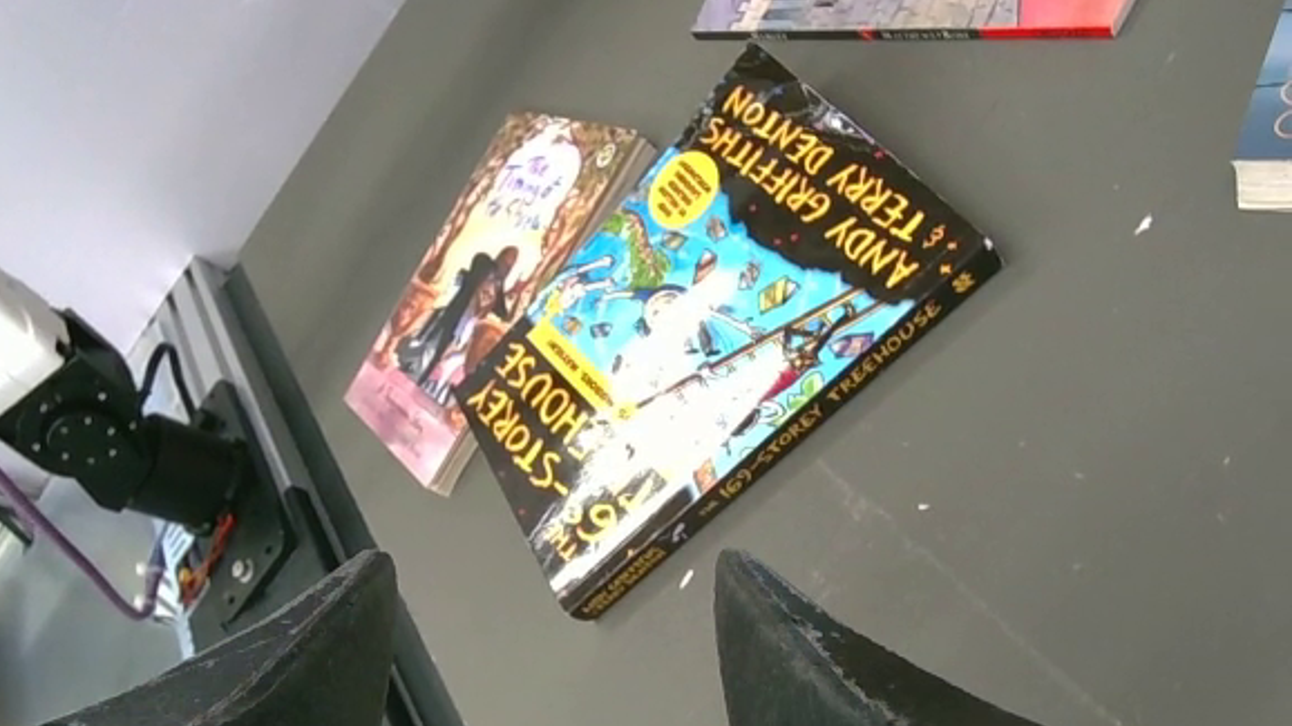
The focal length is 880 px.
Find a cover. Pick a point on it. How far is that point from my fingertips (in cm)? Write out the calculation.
Where the fingertips would meet: pixel (554, 568), depth ≈ 14.9 cm
Cover: pixel (779, 258), depth ≈ 31.8 cm
Forward = object depth − fingertip depth = 31.8 − 14.9 = 16.9 cm
Right of the fingertips ≈ 7.7 cm
Down from the fingertips ≈ -9.0 cm
Distance = √(forward² + right² + down²) = √(16.9² + 7.7² + (-9.0)²) = 20.6 cm
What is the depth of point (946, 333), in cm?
29.2
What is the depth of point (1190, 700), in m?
0.22
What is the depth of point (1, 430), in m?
0.46
